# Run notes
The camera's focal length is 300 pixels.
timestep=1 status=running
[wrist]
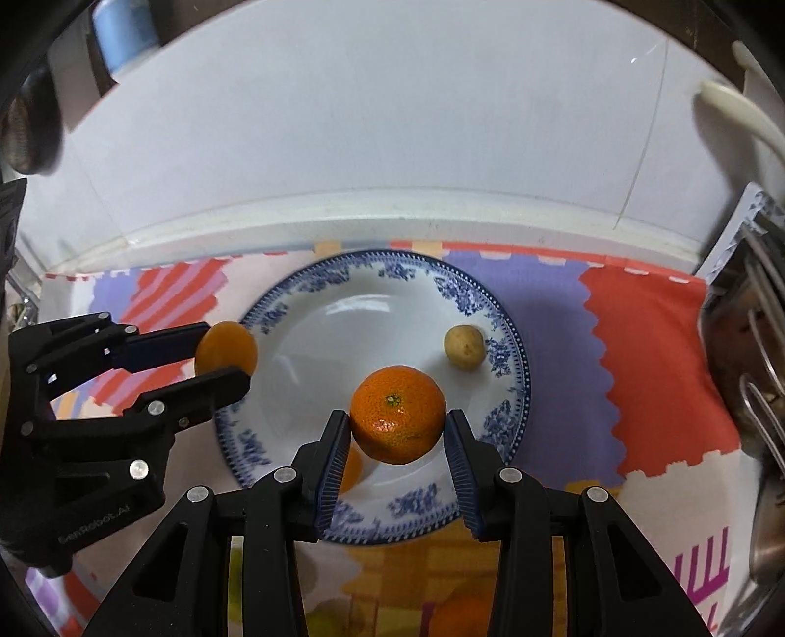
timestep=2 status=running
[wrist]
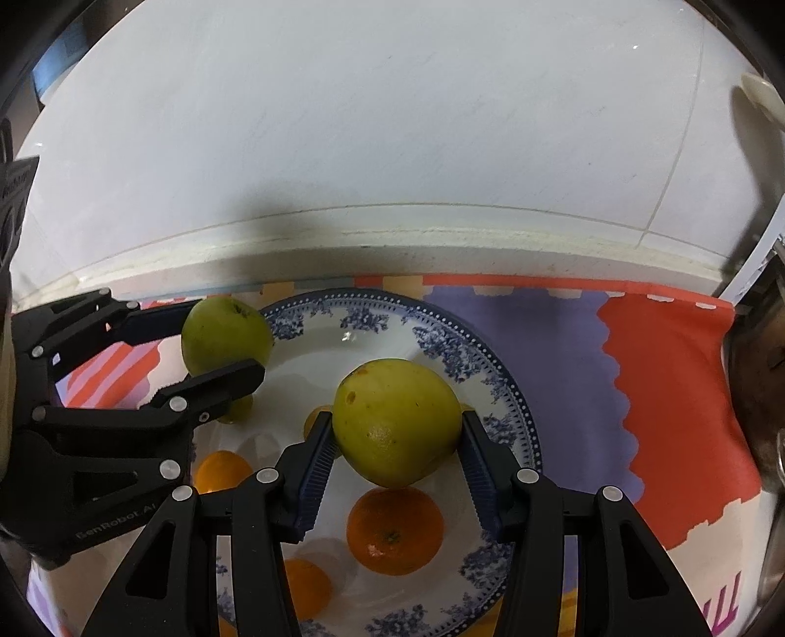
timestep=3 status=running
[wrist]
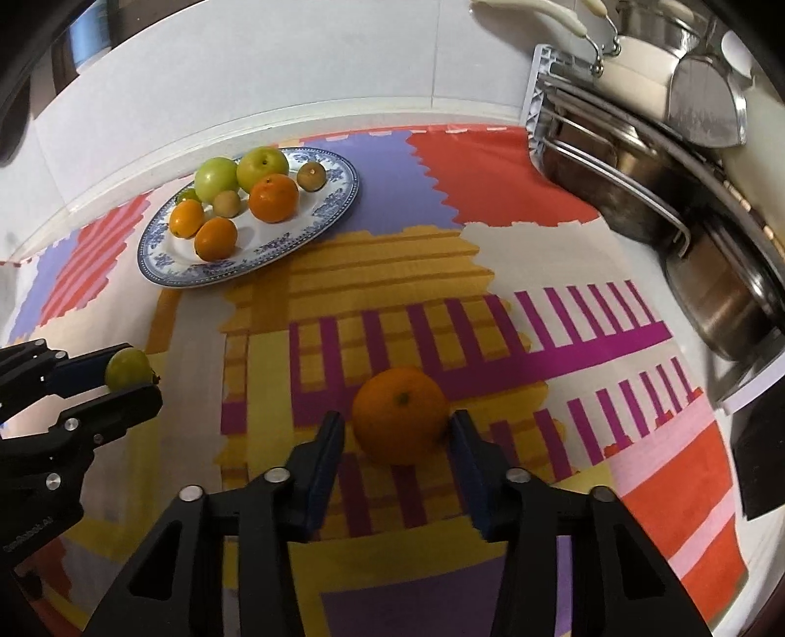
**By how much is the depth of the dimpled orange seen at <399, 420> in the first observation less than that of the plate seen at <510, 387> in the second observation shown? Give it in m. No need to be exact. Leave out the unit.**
0.04

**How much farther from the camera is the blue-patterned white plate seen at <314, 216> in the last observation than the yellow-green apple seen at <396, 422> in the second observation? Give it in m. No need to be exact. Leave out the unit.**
0.12

